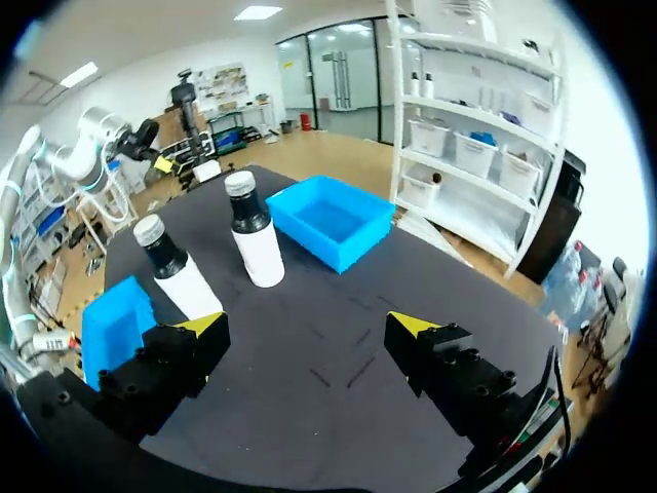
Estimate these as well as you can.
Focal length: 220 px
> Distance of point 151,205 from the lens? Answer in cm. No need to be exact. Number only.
235
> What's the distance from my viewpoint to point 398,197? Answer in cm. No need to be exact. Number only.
164
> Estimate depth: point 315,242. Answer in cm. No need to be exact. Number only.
39
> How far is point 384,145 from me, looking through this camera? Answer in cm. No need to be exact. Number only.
319
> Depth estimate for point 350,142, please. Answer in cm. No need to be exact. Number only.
334
